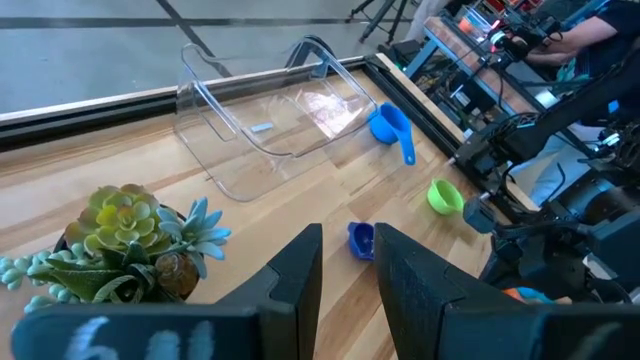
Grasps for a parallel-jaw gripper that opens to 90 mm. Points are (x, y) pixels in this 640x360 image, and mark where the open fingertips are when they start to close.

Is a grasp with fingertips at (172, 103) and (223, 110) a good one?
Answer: Yes

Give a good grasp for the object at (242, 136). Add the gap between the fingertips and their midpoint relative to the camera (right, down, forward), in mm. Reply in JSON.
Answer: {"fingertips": [[165, 90], [213, 89]], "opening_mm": 55, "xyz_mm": [-148, -105, 362]}

